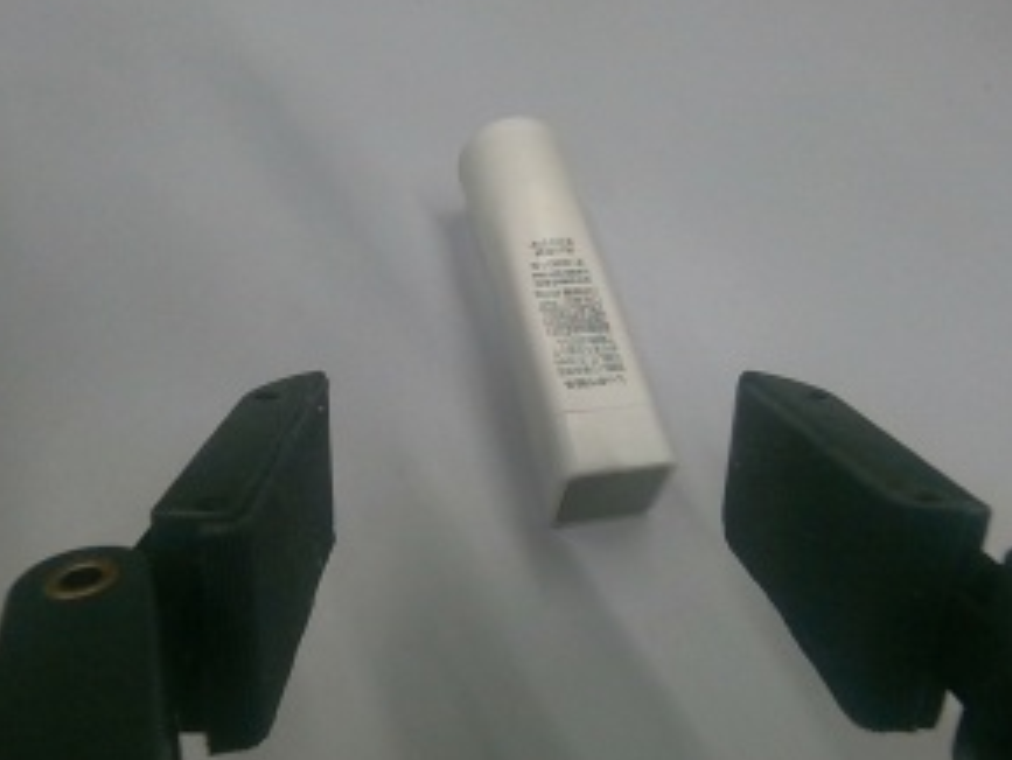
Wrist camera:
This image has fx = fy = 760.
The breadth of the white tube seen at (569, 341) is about 1.9cm.
